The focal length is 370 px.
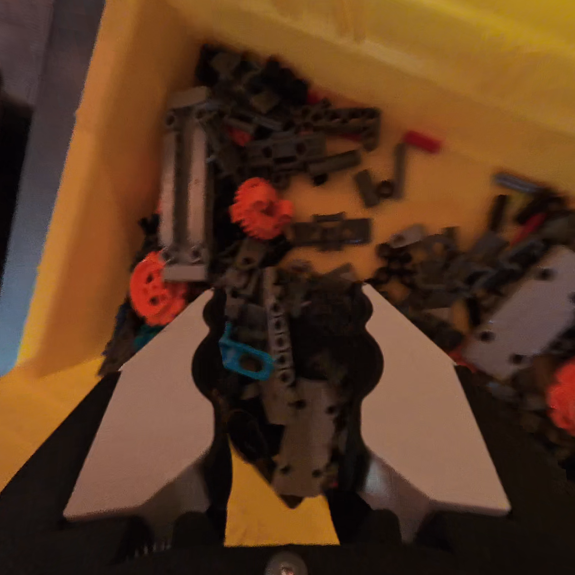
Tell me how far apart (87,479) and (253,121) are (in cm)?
15.5

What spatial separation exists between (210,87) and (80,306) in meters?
0.13

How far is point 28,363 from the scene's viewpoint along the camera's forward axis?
0.19 meters

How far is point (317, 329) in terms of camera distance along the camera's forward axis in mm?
170

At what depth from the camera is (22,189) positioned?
25.1 cm

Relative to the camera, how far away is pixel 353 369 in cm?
16.6

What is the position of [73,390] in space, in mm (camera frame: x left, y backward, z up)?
(117, -197, -58)

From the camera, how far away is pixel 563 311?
141 millimetres

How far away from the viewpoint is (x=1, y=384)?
18.5 cm

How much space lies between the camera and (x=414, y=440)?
0.07m

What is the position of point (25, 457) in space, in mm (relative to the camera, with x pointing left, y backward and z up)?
(115, -155, -75)

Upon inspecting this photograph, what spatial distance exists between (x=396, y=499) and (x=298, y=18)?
14.8cm

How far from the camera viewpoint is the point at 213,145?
0.570 feet

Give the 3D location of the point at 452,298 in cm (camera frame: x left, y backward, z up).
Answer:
(-7.3, -16.2, -0.6)

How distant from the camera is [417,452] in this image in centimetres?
6.8
